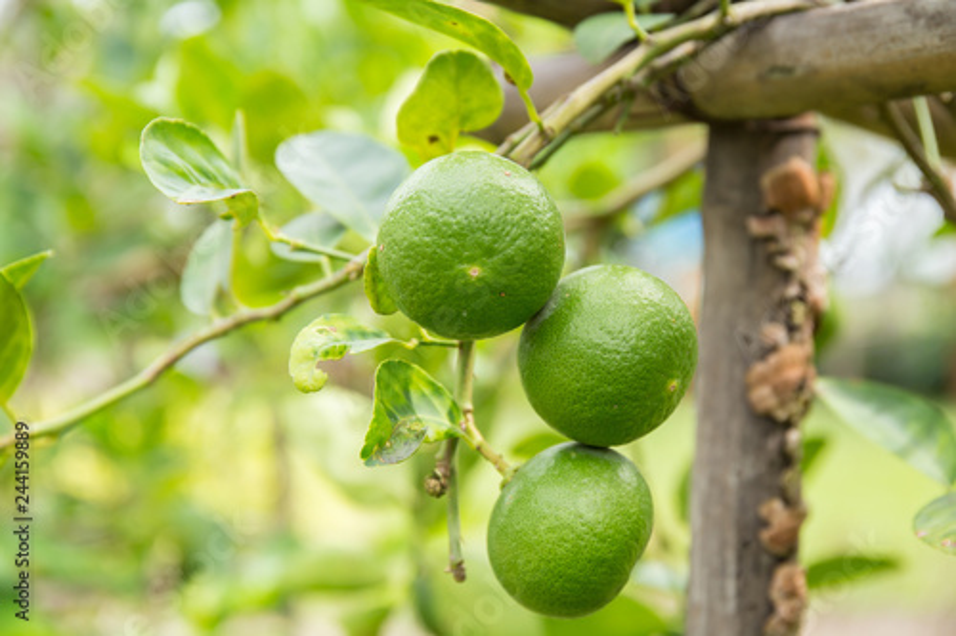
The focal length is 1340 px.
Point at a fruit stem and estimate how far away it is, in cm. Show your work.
Pixel: (454, 510)
Opposite edges: (450, 440), (457, 581)
Apparent size = sqrt((457 - 450)^2 + (581 - 440)^2) = 141 px
Real size: about 3.5 cm
Distance from the camera = focal length * real size / apparent size = 1340 * 3.5 / 141 = 33.3 cm
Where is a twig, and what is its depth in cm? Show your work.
Pixel: (450, 459)
Opposite edges: (452, 575), (465, 340)
Apparent size = sqrt((465 - 452)^2 + (575 - 340)^2) = 235 px
Real size: about 6.1 cm
Distance from the camera = focal length * real size / apparent size = 1340 * 6.1 / 235 = 34.8 cm
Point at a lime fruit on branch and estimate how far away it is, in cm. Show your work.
Pixel: (471, 245)
Opposite edges: (417, 321), (522, 169)
Apparent size = sqrt((522 - 417)^2 + (321 - 169)^2) = 185 px
Real size: about 4.5 cm
Distance from the camera = focal length * real size / apparent size = 1340 * 4.5 / 185 = 32.6 cm
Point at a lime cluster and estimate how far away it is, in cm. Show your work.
Pixel: (564, 367)
Opposite edges: (469, 153), (622, 585)
Apparent size = sqrt((622 - 469)^2 + (585 - 153)^2) = 458 px
Real size: about 11.5 cm
Distance from the camera = focal length * real size / apparent size = 1340 * 11.5 / 458 = 33.6 cm
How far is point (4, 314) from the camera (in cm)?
38.8
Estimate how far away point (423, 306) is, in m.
0.329
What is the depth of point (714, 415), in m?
0.455
